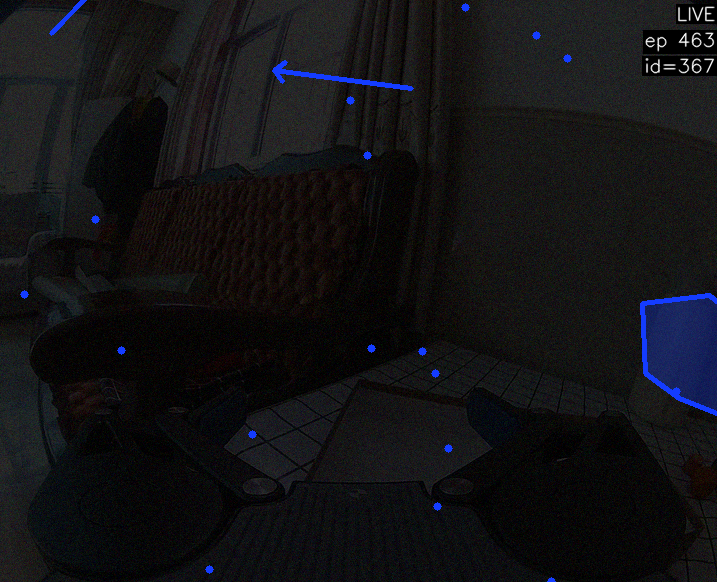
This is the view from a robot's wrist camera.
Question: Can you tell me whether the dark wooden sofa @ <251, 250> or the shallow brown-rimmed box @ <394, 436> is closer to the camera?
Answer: The shallow brown-rimmed box

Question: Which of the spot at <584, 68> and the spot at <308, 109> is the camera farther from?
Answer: The spot at <308, 109>

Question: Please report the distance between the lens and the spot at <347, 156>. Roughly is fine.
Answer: 74 centimetres

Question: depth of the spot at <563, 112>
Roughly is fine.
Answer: 53 centimetres

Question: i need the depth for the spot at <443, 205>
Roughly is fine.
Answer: 73 centimetres

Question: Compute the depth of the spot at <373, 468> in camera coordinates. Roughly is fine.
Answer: 28 centimetres

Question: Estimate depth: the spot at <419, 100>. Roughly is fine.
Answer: 67 centimetres

